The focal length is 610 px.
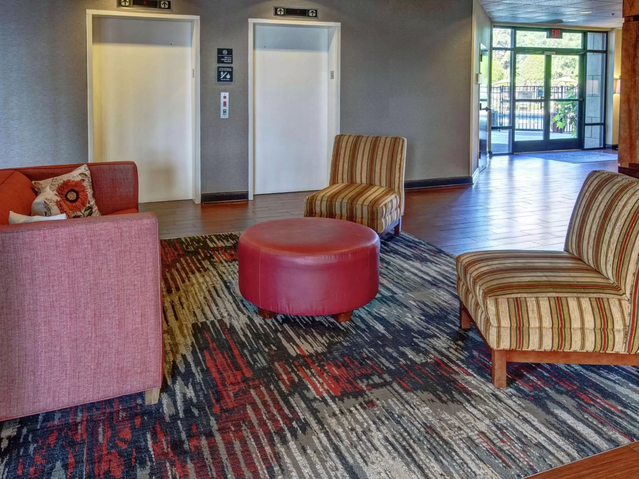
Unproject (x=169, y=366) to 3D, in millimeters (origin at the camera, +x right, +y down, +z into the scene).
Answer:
(-755, 638, 3099)

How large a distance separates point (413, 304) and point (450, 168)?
211 inches

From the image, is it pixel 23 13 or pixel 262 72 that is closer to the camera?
pixel 23 13

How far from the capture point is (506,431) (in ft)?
8.05

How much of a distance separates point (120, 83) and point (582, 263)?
19.2 ft

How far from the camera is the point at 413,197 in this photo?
318 inches

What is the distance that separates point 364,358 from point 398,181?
2.94 metres

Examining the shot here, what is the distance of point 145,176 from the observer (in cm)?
759

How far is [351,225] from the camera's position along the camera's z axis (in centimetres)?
422

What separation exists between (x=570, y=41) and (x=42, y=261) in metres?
13.6

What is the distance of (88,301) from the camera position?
2.44 metres

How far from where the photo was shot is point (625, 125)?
327cm

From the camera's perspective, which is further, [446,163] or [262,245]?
[446,163]

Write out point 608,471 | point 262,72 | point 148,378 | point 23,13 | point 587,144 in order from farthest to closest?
point 587,144 → point 262,72 → point 23,13 → point 148,378 → point 608,471

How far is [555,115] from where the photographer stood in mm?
13618

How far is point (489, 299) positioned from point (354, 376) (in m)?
0.75

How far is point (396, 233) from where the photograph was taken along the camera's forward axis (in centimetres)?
593

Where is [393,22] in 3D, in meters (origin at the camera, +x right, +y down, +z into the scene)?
(0.99, -2.90, 8.15)

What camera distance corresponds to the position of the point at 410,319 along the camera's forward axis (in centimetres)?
372

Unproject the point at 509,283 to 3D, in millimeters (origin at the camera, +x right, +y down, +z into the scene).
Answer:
(874, 203, 2794)

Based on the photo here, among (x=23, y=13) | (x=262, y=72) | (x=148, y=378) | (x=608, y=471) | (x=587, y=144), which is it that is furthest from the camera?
(x=587, y=144)

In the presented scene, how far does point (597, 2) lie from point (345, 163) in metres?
6.50
